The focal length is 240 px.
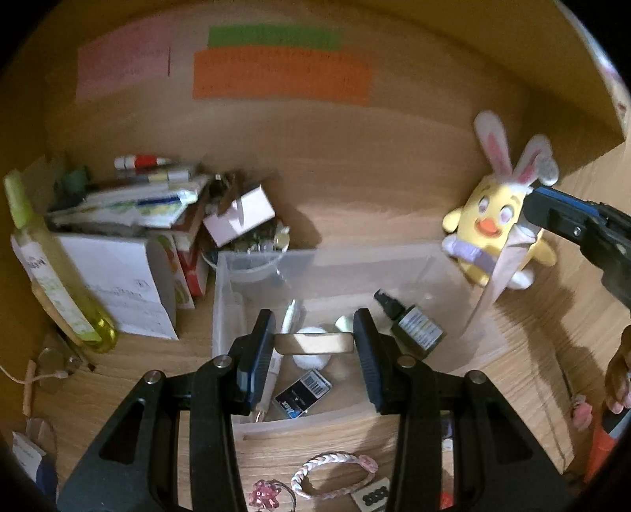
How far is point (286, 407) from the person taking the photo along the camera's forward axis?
0.18m

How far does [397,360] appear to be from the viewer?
0.08 meters

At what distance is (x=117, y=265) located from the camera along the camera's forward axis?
0.497 feet

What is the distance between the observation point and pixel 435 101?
25.3 cm

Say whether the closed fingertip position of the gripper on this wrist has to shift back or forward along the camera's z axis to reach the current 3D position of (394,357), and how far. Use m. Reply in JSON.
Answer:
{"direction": "back", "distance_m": 0.051}

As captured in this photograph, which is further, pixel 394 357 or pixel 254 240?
pixel 254 240

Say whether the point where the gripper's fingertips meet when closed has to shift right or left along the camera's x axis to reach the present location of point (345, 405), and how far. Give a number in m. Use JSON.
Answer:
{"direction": "right", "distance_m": 0.029}

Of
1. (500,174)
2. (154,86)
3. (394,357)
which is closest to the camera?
(394,357)

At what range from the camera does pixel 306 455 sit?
15.6 centimetres

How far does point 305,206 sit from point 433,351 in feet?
0.83

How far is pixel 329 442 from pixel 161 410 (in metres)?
0.18

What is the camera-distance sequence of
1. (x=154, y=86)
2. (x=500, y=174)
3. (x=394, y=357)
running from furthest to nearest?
(x=500, y=174) > (x=154, y=86) > (x=394, y=357)

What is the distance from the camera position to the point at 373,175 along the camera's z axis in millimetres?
321

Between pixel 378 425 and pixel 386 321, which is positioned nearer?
pixel 378 425

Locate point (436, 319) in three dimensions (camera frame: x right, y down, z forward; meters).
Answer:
(0.156, 0.083, 0.276)

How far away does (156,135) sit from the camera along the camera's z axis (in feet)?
0.72

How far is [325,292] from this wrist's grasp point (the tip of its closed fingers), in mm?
160

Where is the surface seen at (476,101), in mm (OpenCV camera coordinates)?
(247, -233, 252)

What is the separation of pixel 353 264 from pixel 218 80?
0.857ft

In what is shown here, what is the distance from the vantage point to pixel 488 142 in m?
0.28

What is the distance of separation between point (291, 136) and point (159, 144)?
16.6cm

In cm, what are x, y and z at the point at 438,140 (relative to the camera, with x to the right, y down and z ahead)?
(18.2, -16.7, 29.5)

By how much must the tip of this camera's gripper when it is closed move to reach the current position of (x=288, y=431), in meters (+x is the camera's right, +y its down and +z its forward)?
(-0.023, 0.121, 0.041)

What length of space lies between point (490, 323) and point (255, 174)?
1.052ft

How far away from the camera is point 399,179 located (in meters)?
0.33

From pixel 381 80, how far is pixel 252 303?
0.31 m
